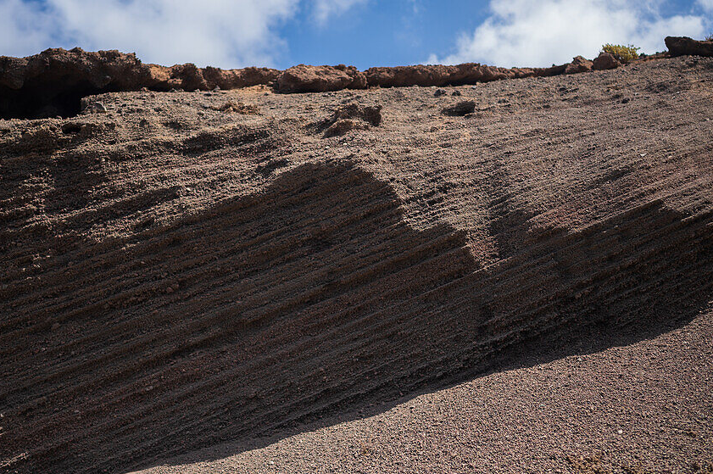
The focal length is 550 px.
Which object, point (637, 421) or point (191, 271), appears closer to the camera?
point (637, 421)

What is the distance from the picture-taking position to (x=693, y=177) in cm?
856

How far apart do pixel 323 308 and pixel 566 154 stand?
4794 millimetres

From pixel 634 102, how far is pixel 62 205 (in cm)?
1043

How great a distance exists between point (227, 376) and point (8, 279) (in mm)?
3183

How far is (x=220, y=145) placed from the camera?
342 inches

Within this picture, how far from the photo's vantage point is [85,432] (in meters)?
7.02

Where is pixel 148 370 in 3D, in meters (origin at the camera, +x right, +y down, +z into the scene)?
(-2.71, 1.74, 7.28)

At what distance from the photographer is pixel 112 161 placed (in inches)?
320

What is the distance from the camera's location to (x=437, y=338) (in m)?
7.49

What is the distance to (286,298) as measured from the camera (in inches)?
298

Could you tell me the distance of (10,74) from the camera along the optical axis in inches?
344

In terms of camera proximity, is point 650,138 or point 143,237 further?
point 650,138

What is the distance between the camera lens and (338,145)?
8.83 m

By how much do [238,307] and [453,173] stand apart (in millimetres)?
3854

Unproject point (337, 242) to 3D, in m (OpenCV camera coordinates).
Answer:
(-0.28, 0.07, 7.89)

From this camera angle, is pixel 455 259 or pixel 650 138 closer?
pixel 455 259

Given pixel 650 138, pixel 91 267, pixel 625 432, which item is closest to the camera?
pixel 625 432

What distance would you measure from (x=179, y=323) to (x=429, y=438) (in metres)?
3.55

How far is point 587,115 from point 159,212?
7.93m

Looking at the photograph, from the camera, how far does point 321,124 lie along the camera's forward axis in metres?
9.43

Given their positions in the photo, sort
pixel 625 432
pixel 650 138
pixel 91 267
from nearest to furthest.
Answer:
pixel 625 432
pixel 91 267
pixel 650 138

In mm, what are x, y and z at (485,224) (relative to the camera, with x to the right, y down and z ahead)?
(1877, -190, 8061)
